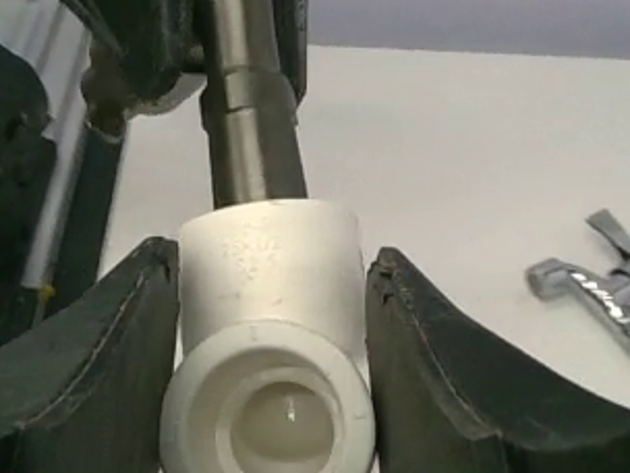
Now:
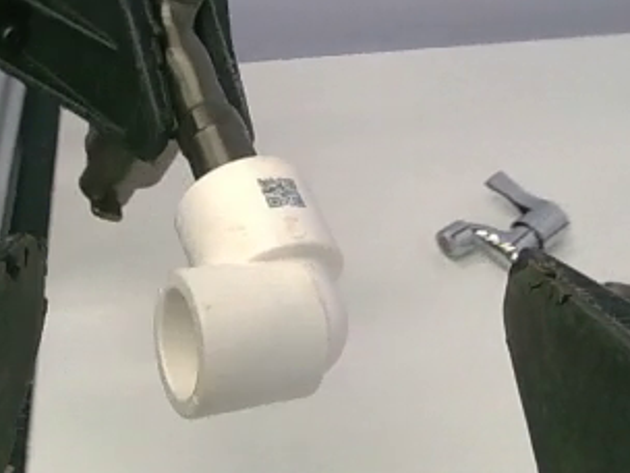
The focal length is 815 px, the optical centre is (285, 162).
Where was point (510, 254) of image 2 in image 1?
[604, 303]
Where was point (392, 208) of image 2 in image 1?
[481, 233]
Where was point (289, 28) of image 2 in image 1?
[387, 14]
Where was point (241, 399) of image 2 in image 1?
moved
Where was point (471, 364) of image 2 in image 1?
hidden
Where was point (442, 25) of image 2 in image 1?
[551, 31]
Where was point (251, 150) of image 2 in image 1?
moved
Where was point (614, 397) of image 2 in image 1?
on the gripper
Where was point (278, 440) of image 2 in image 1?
out of view
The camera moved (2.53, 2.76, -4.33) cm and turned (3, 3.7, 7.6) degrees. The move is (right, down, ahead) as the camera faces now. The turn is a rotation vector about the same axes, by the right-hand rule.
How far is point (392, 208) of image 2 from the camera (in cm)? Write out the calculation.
Same point in image 1: (481, 233)
Lens distortion: small
With the camera's turn undone = (481, 233) rotated by (-3, -3.7, -7.6) degrees = (437, 252)
Disparity in x = 437 − 392 = 45 px
Pixels from centre = 437 − 285 = 152 px
Depth = (focal length × move right − pixels from centre × move ahead) / disparity = (815 × 2.53 − 152 × (-4.33)) / 45 = (2061.95 − (-658.16)) / 45 = 2720.11 / 45 = 60.4 cm
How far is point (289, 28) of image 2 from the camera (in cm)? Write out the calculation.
Same point in image 1: (387, 14)
Lens distortion: small
With the camera's turn undone = (387, 14) rotated by (-3, -3.7, -7.6) degrees = (316, 50)
Disparity in x = 316 − 289 = 27 px
Pixels from centre = 316 − 285 = 31 px
Depth = (focal length × move right − pixels from centre × move ahead) / disparity = (815 × 2.53 − 31 × (-4.33)) / 27 = (2061.95 − (-134.23)) / 27 = 2196.18 / 27 = 81.3 cm
